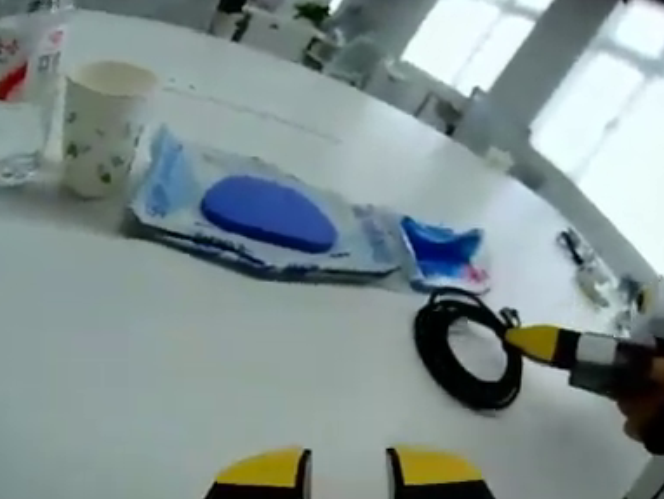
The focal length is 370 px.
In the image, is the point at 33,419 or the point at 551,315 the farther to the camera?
the point at 551,315

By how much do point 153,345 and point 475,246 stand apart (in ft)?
1.154

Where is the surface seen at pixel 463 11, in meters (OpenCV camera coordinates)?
(1.407, -2.679, 3.280)

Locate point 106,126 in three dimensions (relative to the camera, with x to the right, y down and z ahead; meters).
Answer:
(-0.134, -0.078, 0.183)

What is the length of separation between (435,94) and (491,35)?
0.996 metres

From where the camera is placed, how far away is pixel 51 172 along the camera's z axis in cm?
21.3

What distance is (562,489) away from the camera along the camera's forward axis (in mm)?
208

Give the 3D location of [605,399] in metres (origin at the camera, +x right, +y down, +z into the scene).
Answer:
(0.371, 0.189, 0.366)

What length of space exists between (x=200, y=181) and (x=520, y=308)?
0.389 m

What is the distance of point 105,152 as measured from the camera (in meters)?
0.195

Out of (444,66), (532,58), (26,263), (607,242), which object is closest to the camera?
(26,263)

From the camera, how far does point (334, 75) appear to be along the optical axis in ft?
9.566

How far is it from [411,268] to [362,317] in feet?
0.279

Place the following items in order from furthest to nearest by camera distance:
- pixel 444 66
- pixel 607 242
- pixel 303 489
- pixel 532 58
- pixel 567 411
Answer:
pixel 444 66 > pixel 532 58 > pixel 607 242 > pixel 567 411 > pixel 303 489

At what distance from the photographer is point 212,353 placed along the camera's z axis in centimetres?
17.7

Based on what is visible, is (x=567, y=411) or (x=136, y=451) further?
(x=567, y=411)

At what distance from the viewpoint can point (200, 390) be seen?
0.517ft

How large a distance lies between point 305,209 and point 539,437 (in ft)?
0.919

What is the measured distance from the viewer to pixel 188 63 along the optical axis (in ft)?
1.819

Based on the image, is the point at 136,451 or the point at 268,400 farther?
the point at 268,400

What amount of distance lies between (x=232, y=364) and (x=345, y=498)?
0.088 metres

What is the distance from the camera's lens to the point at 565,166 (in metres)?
2.222

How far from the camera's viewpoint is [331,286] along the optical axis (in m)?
0.268
